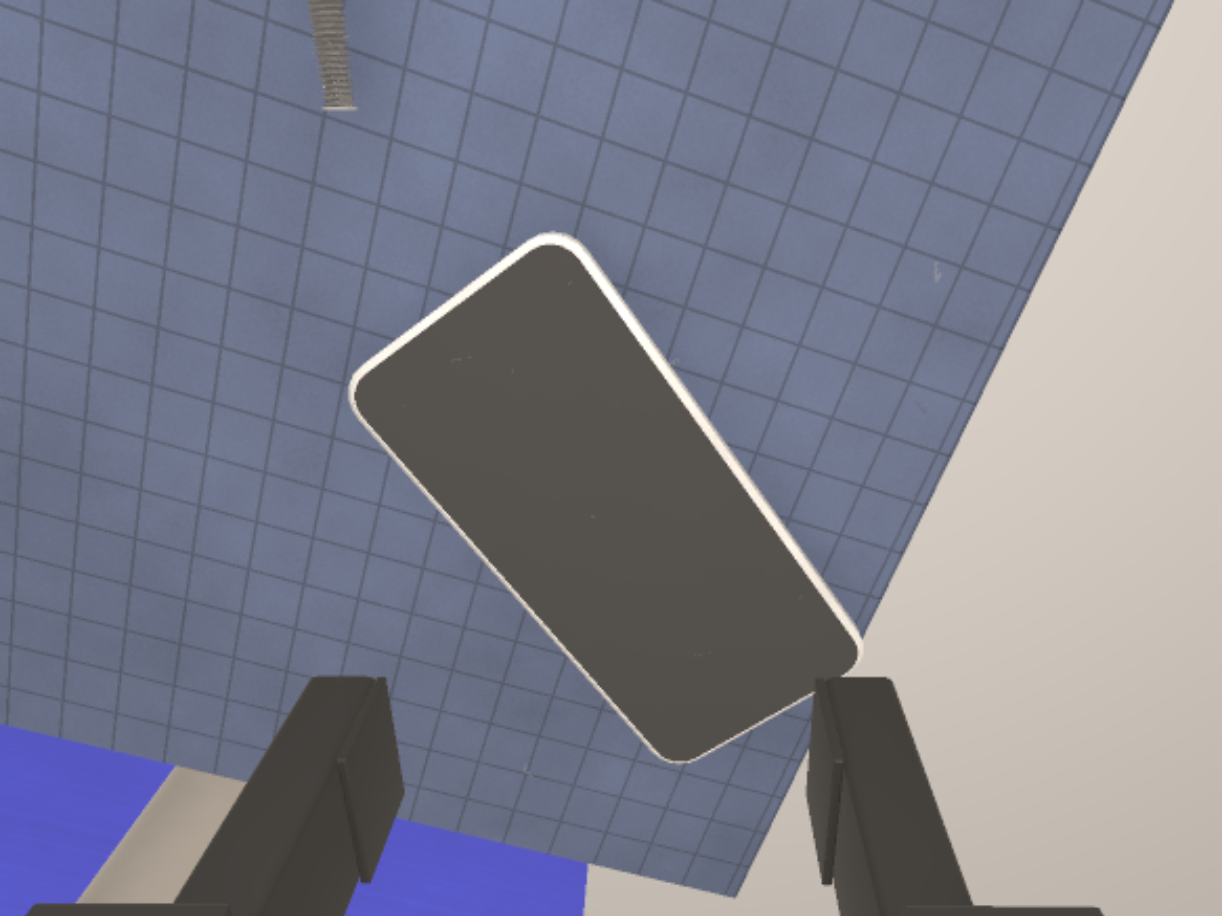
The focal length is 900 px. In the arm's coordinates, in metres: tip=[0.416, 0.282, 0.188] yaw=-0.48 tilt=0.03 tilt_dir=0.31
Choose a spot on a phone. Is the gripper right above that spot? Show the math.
Phone: pixel (606, 499)
Spot straight below the gripper: (623, 489)
Offset right in the picture ≈ -0.005 m
Offset up in the picture ≈ -0.003 m
Picture right, in the arm's axes = (cos(yaw), sin(yaw)) = (cos(-0.48), sin(-0.48)) = (0.887, -0.462)
Picture up, in the arm's axes = (-sin(yaw), cos(yaw)) = (0.462, 0.887)
Move = offset right * picture right + offset up * picture up = -0.005 * (0.887, -0.462) + (-0.003) * (0.462, 0.887) = (-0.006, 0.000) m
New position = tip + move = (0.416, 0.282) + (-0.006, 0.000) = (0.410, 0.282) m
Distance to move = sqrt((-0.006)^2 + 0.000^2) = 0.006 m
Lined up (within 0.02 m)? 0.006 < 0.02, so yes
